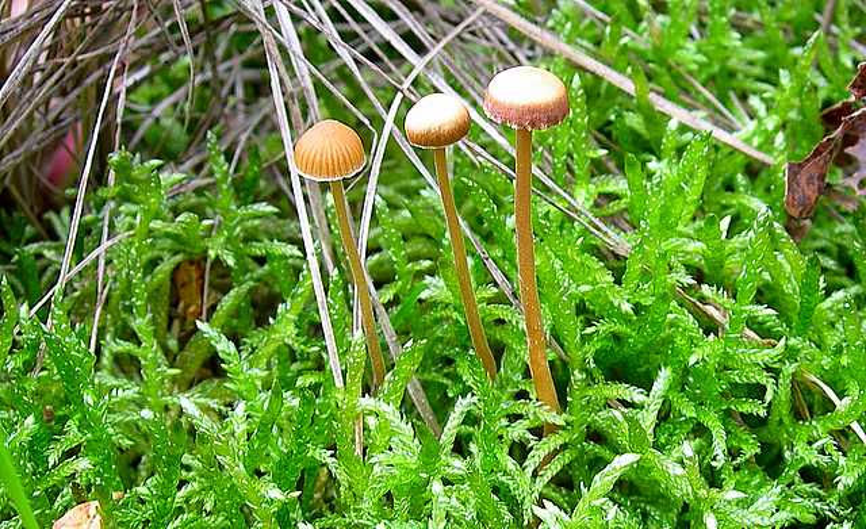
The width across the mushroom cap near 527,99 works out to 1.2 cm.
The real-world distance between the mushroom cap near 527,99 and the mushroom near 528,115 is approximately 0.2 cm.
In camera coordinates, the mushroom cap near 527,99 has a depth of 19.9 cm.
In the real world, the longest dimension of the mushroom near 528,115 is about 5.1 cm.
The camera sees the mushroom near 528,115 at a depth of 19.9 cm.
